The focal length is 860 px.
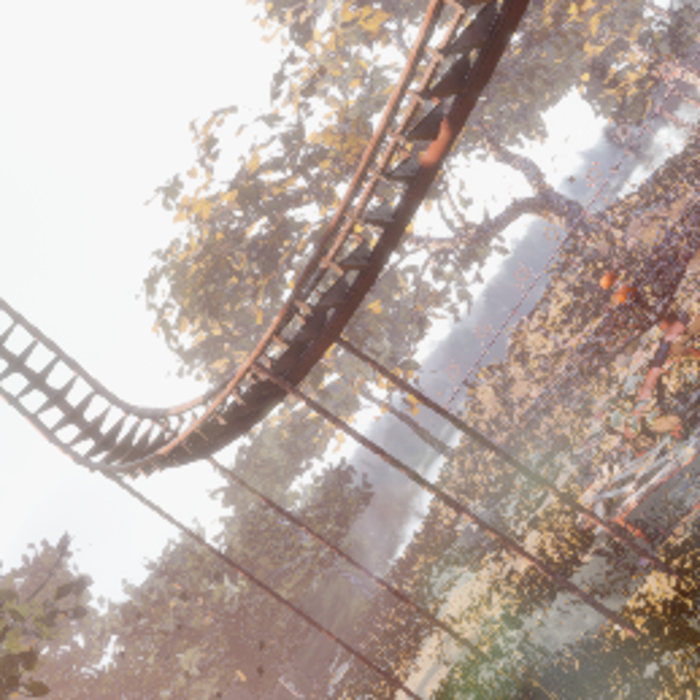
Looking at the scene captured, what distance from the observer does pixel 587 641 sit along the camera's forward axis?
19.7m

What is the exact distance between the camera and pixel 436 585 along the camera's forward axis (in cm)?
4423

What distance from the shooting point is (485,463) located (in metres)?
57.5

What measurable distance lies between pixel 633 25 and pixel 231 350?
4550 cm

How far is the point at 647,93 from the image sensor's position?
82489 mm

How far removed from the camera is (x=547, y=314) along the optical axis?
187ft

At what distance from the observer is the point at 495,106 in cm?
7955

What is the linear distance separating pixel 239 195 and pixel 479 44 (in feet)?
117

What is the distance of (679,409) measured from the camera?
68.7ft

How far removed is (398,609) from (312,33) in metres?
45.0

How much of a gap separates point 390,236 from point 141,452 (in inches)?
467

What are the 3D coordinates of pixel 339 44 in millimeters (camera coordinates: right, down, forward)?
(-869, -18555, 58333)

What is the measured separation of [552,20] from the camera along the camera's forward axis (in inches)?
2192

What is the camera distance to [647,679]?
43.0ft

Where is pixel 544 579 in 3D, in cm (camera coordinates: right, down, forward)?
(545, 661, 2389)

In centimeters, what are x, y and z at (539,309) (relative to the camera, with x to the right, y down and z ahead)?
(1212, -211, 5773)

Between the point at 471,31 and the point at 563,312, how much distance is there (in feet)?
134
